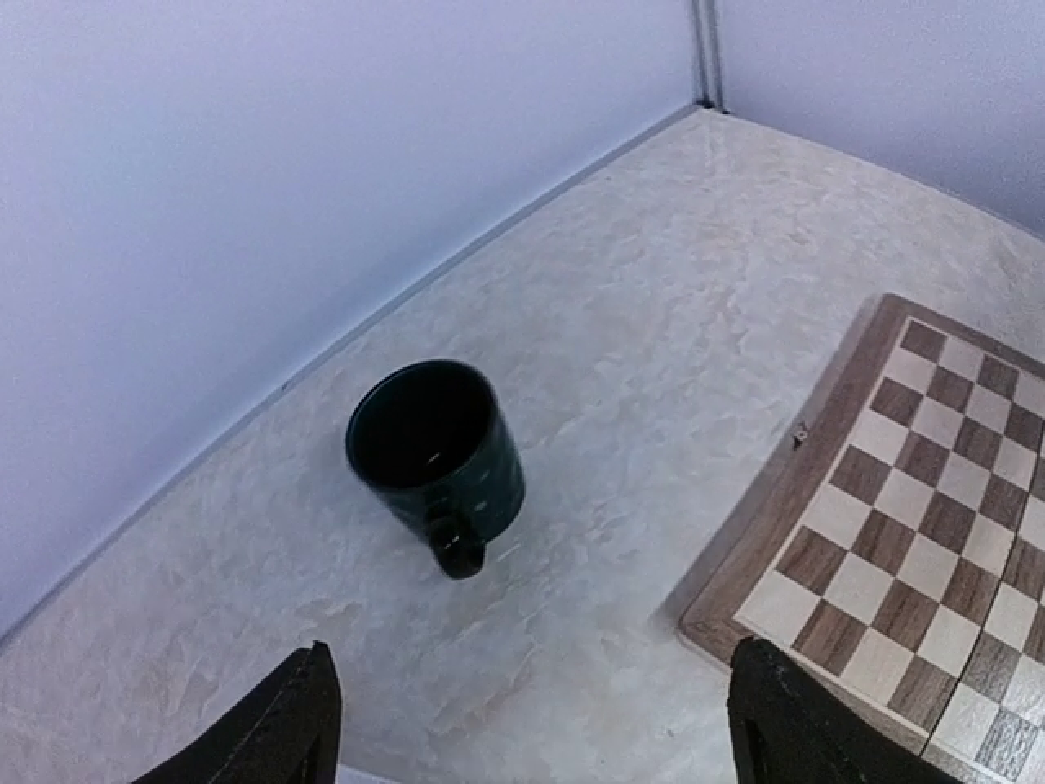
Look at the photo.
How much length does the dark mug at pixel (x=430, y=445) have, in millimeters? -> About 112 millimeters, I think.
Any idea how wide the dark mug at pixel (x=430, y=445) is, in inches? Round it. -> I'd say 3 inches.
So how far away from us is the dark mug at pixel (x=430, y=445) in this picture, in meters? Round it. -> Depth: 0.37 meters.
